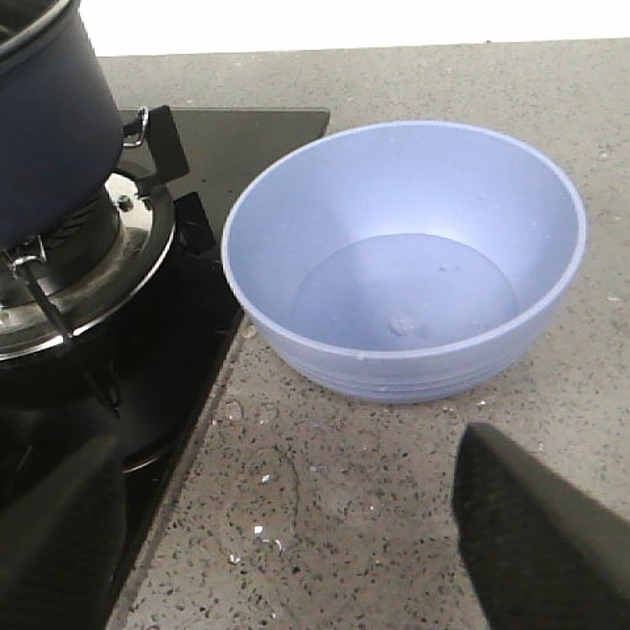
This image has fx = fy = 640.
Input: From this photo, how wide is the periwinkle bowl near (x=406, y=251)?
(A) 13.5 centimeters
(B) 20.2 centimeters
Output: A
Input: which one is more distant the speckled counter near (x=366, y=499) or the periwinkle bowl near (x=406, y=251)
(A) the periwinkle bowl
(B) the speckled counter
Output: A
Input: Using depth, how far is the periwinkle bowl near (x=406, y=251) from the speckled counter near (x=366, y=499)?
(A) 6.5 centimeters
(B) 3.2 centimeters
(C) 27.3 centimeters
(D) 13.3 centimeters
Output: D
